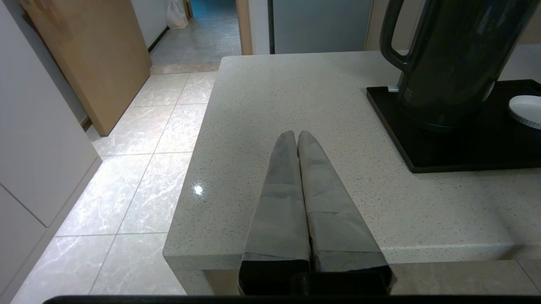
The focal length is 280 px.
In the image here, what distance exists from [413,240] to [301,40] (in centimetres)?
177.6

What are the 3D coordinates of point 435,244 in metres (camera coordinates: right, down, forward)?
(0.199, 0.108, 0.334)

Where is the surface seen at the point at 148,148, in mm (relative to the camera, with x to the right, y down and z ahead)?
(-893, -49, 1969)

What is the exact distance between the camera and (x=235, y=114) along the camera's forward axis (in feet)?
1.881

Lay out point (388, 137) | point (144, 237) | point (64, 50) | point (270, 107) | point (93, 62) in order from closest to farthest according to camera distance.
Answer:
point (388, 137)
point (270, 107)
point (144, 237)
point (64, 50)
point (93, 62)

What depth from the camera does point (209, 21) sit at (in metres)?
4.640

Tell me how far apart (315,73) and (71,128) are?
1574mm

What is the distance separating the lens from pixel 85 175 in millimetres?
1705

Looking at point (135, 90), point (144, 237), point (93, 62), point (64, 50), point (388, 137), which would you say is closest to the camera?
point (388, 137)

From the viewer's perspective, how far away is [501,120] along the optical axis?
0.505m

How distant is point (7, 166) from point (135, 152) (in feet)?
2.449

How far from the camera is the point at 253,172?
0.442 m

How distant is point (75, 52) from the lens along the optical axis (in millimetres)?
1788

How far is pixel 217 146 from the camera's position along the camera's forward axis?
1.627ft

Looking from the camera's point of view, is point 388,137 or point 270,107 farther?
point 270,107

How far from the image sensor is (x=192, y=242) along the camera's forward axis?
35.2 centimetres

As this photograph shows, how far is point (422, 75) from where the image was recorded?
46.2 centimetres

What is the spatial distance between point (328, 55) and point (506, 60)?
43.9 centimetres

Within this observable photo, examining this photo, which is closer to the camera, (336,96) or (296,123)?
(296,123)

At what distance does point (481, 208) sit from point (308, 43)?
5.621 feet

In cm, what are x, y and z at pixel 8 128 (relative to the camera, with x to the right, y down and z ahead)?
(-121.0, -12.2, 124.6)

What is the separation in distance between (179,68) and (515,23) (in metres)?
3.198

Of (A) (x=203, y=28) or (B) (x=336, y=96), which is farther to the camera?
(A) (x=203, y=28)
